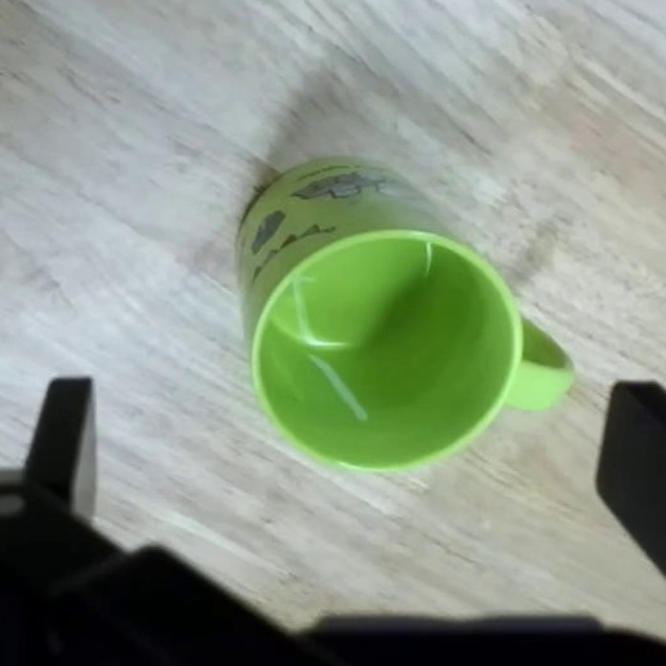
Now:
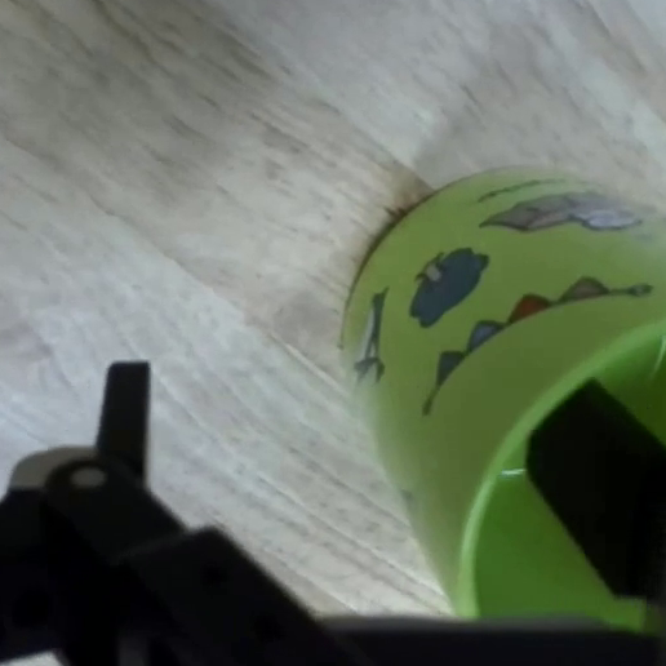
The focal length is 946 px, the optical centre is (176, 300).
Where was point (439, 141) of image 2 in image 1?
[280, 144]
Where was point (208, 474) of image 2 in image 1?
[160, 355]
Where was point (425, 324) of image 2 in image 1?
[254, 253]
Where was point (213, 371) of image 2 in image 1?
[158, 292]
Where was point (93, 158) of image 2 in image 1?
[74, 167]
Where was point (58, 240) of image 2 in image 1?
[57, 217]
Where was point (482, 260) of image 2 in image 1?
[282, 216]
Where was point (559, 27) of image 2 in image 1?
[344, 73]
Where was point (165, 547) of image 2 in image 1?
on the gripper
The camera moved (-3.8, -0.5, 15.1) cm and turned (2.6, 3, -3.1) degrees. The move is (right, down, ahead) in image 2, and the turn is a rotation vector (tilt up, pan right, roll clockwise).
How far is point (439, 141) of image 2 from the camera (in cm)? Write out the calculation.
Match in image 1: (280, 144)
Lens distortion: small
With the camera's turn undone = (280, 144) rotated by (-2.6, -3, 3.1) degrees = (237, 193)
Shift in x = 237 - 439 = -202 px
Pixels from centre = 237 - 176 = 61 px
Depth = (focal length * move right - pixels from centre * move ahead) / shift = (946 * (-3.8) - 61 * 15.1) / (-202) = (-3594.8 - 921.1) / (-202) = -4515.9 / (-202) = 22.4 cm
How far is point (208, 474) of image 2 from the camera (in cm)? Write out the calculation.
Match in image 1: (160, 355)
Lens distortion: small
With the camera's turn undone = (160, 355) rotated by (-2.6, -3, 3.1) degrees = (106, 396)
Shift in x = 106 - 208 = -102 px
Pixels from centre = 106 - 176 = -70 px
Depth = (focal length * move right - pixels from centre * move ahead) / shift = (946 * (-3.8) - (-70) * 15.1) / (-102) = (-3594.8 - (-1057)) / (-102) = -2537.8 / (-102) = 24.9 cm
